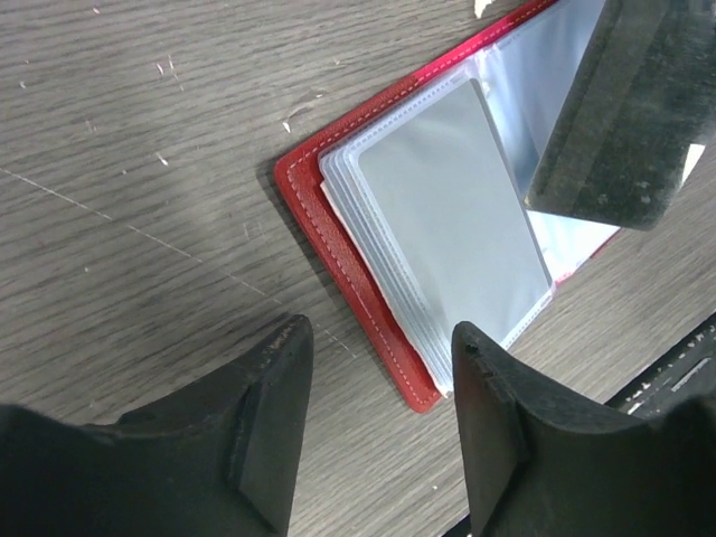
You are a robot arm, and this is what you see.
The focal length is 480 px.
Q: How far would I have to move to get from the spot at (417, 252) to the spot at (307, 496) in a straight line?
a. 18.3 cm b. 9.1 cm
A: b.
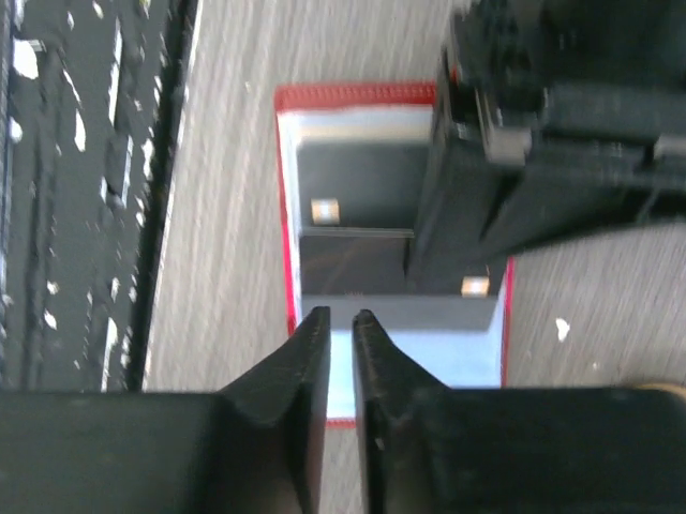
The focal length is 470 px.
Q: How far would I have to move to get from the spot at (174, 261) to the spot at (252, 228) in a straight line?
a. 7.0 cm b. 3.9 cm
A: b.
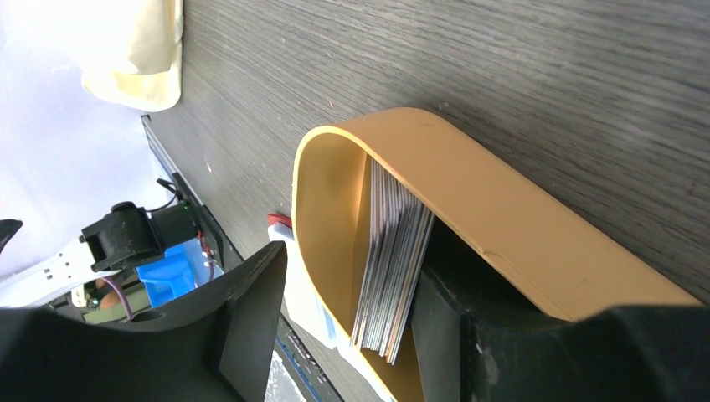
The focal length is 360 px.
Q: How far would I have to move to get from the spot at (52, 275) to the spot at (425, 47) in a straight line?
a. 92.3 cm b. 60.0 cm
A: b.
